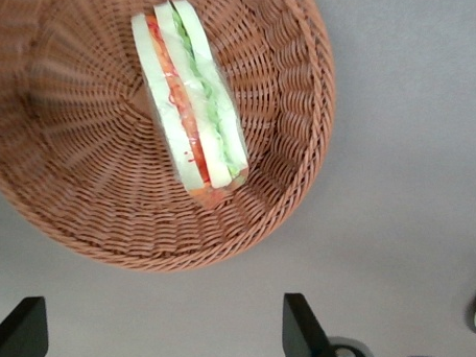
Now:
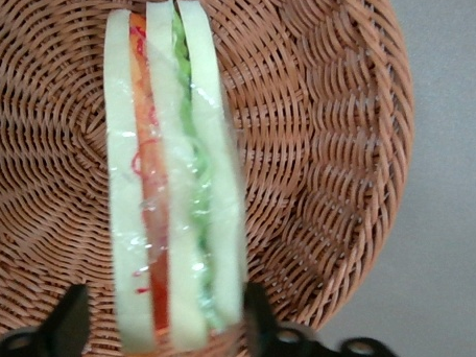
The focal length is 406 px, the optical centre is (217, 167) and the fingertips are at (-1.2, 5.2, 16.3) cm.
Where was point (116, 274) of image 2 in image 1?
[174, 155]
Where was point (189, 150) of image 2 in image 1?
[199, 85]
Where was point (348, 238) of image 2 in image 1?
[307, 135]
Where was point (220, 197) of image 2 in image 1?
[222, 106]
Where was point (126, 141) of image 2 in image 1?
[162, 87]
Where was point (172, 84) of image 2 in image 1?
[181, 50]
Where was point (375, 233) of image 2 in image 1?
[323, 130]
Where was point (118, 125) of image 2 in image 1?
[155, 80]
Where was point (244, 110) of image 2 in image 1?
[228, 65]
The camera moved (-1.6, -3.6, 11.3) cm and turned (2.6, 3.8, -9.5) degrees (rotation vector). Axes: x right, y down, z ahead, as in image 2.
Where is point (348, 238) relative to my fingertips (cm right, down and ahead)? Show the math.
Same point in image 1: (307, 135)
Lens distortion: small
Corrected for the turn = (307, 135) rotated by (-2.6, -3.8, 9.5) degrees = (282, 167)
Disparity in y = 167 - 238 = -71 px
Pixels from centre = 167 - 167 = 0 px
Depth = (focal length × move down - pixels from centre × move ahead) / disparity = (406 × (-3.6) - 0 × 11.3) / (-71) = (-1461.6 - 0) / (-71) = -1461.6 / (-71) = 20.6 cm
Right of the camera = (x - centre x) × depth / focal length = (348 - 217) × 20.6 / 406 = 6.6 cm
Down from the camera = (y - centre y) × depth / focal length = (238 - 167) × 20.6 / 406 = 3.6 cm
Offset = (right, down, depth) - fingertips = (6.6, 3.6, 20.6) - (-1.2, 5.2, 16.3) = (7.8, -1.6, 4.3) cm
Between the fingers? no
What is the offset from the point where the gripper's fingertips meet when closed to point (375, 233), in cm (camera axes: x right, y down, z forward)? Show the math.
Same point in image 1: (323, 130)
Lens distortion: small
Corrected for the turn = (323, 130) rotated by (-2.6, -3.8, 9.5) degrees = (298, 164)
Disparity in x = 298 - 375 = -77 px
Pixels from centre = 298 - 217 = 81 px
Depth = (focal length × move right - pixels from centre × move ahead) / disparity = (406 × (-1.6) - 81 × 11.3) / (-77) = (-649.6 - 915.3) / (-77) = -1564.9 / (-77) = 20.3 cm
Right of the camera = (x - centre x) × depth / focal length = (375 - 217) × 20.3 / 406 = 7.9 cm
Down from the camera = (y - centre y) × depth / focal length = (233 - 167) × 20.3 / 406 = 3.3 cm
Offset = (right, down, depth) - fingertips = (7.9, 3.3, 20.3) - (-1.2, 5.2, 16.3) = (9.1, -1.9, 4.0) cm
Between the fingers? no
